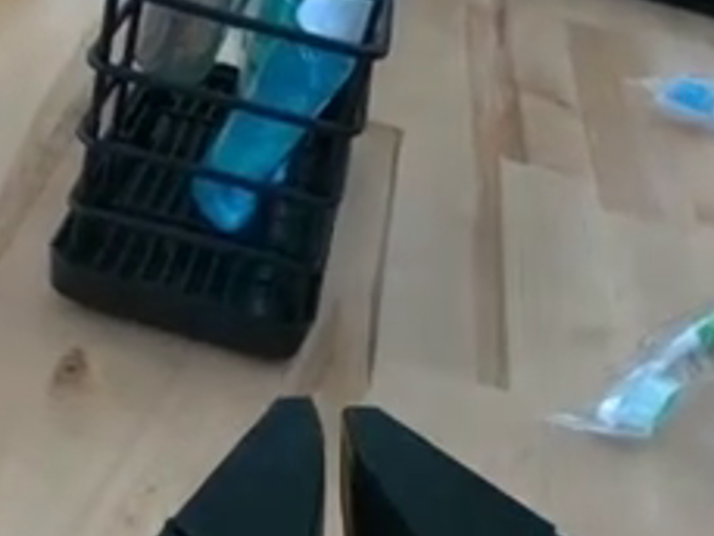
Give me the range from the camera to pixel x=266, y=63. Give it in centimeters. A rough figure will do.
27

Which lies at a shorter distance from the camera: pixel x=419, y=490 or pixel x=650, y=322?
pixel x=419, y=490

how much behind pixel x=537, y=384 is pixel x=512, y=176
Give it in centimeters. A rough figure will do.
13

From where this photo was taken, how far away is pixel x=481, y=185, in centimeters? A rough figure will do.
42

